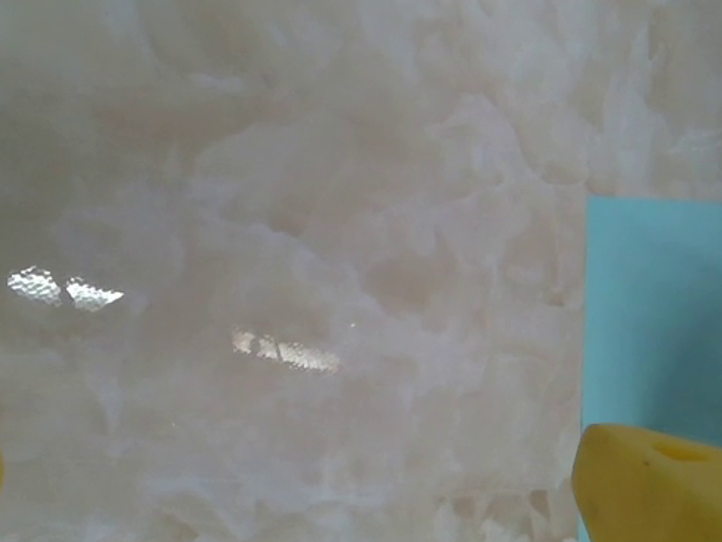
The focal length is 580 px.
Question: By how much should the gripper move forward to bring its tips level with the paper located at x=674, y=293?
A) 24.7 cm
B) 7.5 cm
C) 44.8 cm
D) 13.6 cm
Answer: D

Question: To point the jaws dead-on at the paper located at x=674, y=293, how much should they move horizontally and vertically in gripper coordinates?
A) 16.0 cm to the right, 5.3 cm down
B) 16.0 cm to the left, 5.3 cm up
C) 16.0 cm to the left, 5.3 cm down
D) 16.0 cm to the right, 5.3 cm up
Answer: A

